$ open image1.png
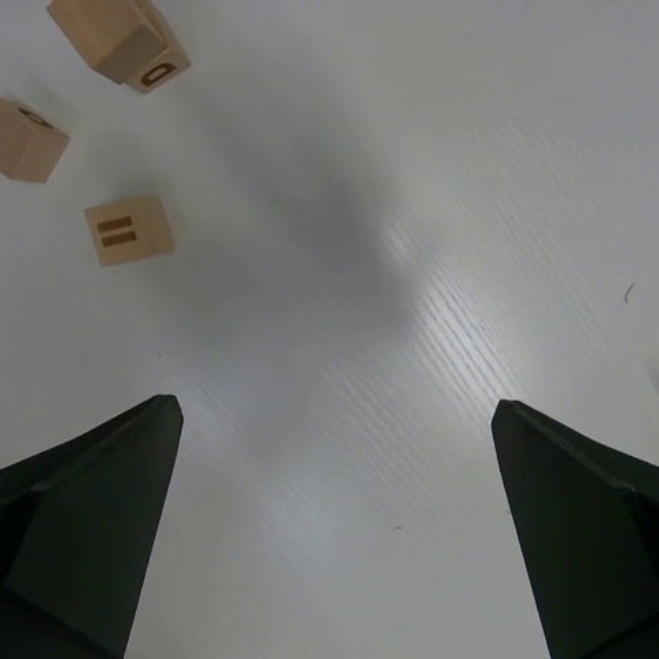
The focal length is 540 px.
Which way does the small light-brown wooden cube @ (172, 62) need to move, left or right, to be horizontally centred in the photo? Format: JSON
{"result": "right"}
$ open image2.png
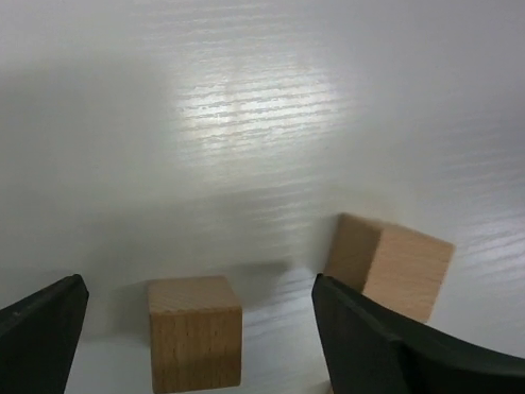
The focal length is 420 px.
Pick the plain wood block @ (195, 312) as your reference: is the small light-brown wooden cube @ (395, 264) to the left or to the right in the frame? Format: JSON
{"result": "right"}
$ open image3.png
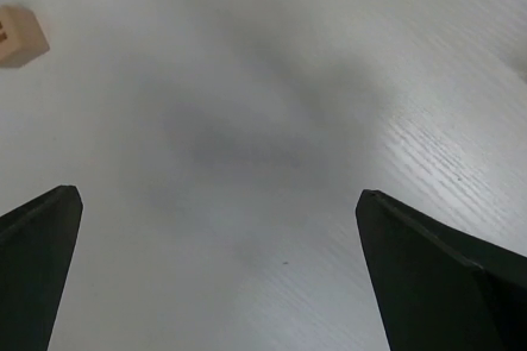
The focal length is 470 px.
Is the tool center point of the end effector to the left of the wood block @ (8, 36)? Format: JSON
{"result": false}
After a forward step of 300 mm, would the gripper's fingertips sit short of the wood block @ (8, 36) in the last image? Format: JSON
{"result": false}
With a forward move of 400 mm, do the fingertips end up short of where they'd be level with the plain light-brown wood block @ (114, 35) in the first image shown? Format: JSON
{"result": false}
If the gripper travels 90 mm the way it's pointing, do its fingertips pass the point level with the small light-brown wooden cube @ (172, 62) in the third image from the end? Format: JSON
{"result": false}
